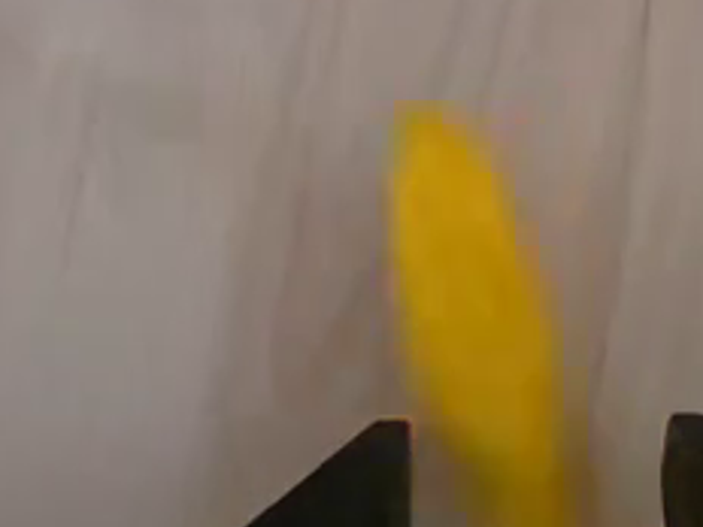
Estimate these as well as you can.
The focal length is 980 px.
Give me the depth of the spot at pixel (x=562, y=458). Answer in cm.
Along the camera's viewing axis, the spot at pixel (x=562, y=458) is 12 cm out.
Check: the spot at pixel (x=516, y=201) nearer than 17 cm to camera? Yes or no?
Yes.
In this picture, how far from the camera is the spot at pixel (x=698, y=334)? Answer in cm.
The spot at pixel (x=698, y=334) has a depth from the camera of 12 cm.
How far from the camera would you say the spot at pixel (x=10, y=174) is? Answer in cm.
From the lens, the spot at pixel (x=10, y=174) is about 12 cm away.
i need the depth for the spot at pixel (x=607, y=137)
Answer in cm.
Measured from the camera, the spot at pixel (x=607, y=137) is 12 cm away.
